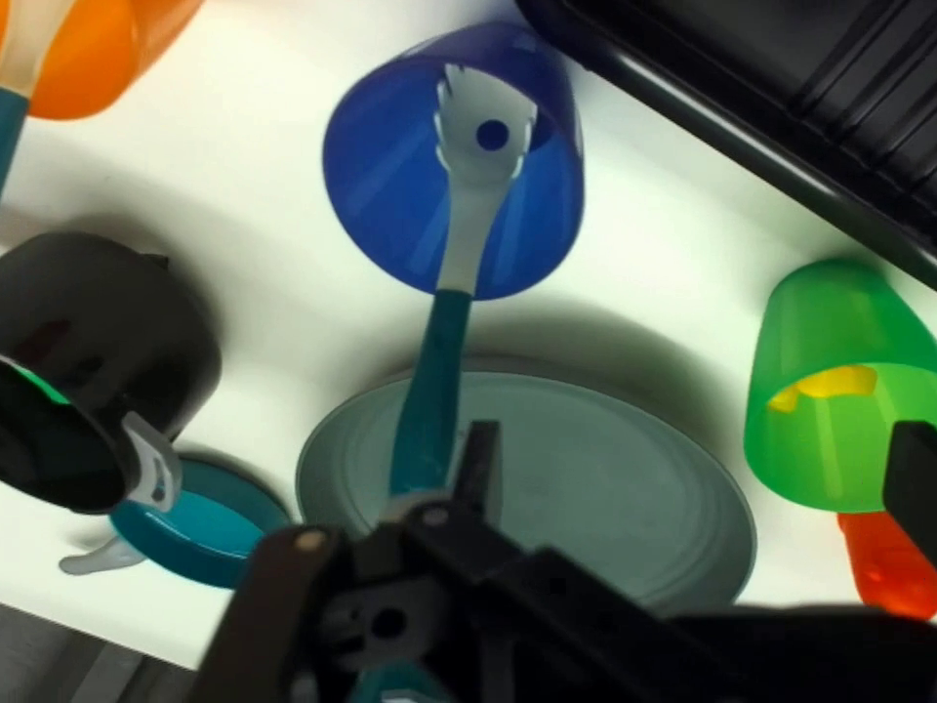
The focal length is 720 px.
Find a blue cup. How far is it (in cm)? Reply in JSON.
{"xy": [389, 186], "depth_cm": 23.5}
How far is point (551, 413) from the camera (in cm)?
37.0
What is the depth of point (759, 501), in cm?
39.7
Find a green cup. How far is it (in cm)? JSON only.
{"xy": [828, 336], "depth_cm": 24.3}
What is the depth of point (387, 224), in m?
0.232
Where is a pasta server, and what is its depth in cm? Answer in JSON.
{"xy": [459, 255], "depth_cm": 23.4}
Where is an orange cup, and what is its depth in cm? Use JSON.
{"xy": [106, 53], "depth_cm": 20.6}
